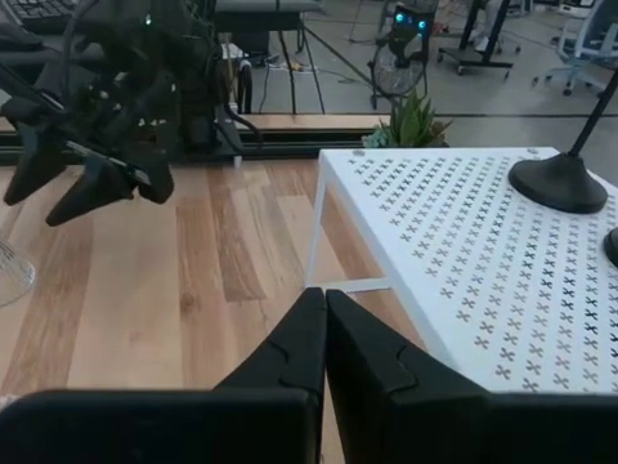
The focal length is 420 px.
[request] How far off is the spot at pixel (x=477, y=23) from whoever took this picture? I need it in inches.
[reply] I'd estimate 175.3 inches.
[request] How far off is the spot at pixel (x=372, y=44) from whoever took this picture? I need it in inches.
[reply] I'd estimate 175.5 inches.
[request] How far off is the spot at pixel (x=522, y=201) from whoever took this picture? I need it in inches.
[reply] I'd estimate 12.3 inches.
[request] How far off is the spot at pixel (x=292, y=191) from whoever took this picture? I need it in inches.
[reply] I'd estimate 22.8 inches.
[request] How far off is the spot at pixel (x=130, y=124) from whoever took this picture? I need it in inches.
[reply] I'd estimate 15.7 inches.
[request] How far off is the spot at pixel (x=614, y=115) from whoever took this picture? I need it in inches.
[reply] I'd estimate 145.5 inches.
